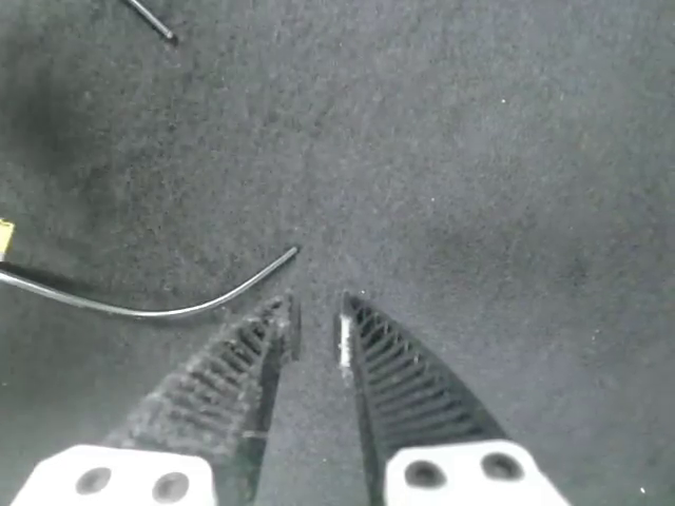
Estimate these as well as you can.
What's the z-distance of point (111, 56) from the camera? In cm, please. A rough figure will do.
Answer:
Its depth is about 17 cm.
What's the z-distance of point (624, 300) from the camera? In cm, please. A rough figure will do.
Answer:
Its depth is about 19 cm.
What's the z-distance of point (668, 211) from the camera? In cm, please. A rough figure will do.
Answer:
Its depth is about 19 cm.
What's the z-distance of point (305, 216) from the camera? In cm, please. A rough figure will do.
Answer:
Its depth is about 18 cm.
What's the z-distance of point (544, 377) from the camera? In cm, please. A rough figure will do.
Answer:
Its depth is about 20 cm.
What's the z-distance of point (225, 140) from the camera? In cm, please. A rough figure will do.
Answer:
Its depth is about 18 cm.
